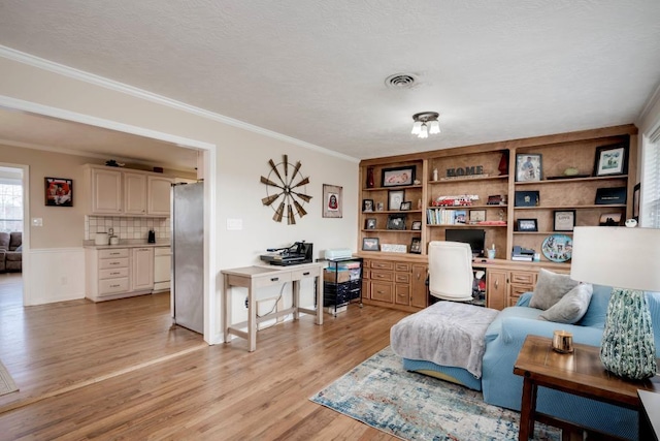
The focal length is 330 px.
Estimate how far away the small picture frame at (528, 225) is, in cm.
430.9
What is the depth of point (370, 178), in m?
5.76
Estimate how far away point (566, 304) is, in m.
2.28
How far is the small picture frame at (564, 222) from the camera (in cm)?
412.3
